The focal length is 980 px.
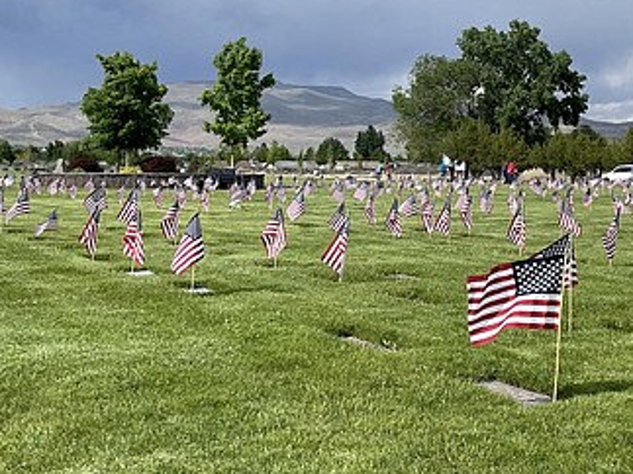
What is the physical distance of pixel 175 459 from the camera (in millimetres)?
6354

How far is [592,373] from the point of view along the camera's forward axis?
28.9 ft

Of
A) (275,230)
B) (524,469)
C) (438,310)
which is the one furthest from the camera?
(275,230)

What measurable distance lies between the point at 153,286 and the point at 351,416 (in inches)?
296

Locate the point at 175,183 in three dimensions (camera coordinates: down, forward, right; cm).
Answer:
(-250, 4604, -645)

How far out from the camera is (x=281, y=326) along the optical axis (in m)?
11.0

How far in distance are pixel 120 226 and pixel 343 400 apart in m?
19.0

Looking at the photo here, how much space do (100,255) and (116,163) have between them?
6225 cm

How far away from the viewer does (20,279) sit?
15.2 meters

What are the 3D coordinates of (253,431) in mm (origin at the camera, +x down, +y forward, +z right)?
(1348, 6944, -425)

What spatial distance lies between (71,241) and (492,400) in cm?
1545

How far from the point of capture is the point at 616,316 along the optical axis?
1184 cm

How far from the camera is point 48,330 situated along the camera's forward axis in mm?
10887

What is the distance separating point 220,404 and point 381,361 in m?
1.97

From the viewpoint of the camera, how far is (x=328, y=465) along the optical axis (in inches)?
243

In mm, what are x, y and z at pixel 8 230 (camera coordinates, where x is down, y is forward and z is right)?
(-183, 24549, -7390)

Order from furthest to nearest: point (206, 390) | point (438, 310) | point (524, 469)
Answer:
point (438, 310) > point (206, 390) > point (524, 469)

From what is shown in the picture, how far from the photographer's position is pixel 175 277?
1554cm

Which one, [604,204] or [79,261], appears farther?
[604,204]

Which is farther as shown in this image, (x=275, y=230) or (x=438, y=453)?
(x=275, y=230)

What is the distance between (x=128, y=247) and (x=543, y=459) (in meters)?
10.8

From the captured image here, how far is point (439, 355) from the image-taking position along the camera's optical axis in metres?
9.40

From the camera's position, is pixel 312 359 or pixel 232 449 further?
pixel 312 359
